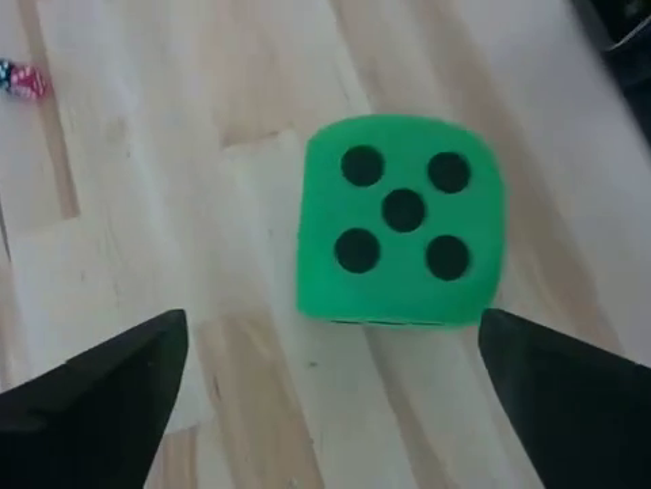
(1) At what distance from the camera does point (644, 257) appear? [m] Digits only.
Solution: 0.247
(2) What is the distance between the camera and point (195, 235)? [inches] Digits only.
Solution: 9.4
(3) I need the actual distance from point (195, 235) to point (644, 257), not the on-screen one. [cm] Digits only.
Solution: 24.4
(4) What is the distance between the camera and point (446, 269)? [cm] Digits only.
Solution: 16.0
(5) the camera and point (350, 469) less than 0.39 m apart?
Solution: Yes
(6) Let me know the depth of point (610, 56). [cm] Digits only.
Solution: 26.4
